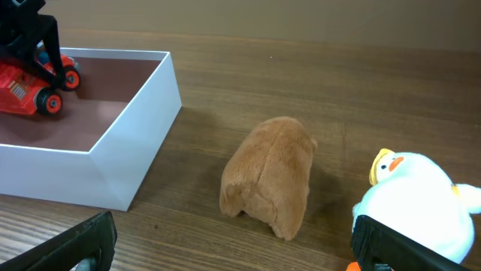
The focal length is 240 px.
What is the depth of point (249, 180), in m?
0.198
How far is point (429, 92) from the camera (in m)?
0.404
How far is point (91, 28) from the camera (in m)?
0.677
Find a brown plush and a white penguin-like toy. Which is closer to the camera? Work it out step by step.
Brown plush: at (264, 187), depth ≈ 19.6 cm
White penguin-like toy: at (423, 205), depth ≈ 17.0 cm
Depths: 17.0 < 19.6
Closer to the camera: white penguin-like toy
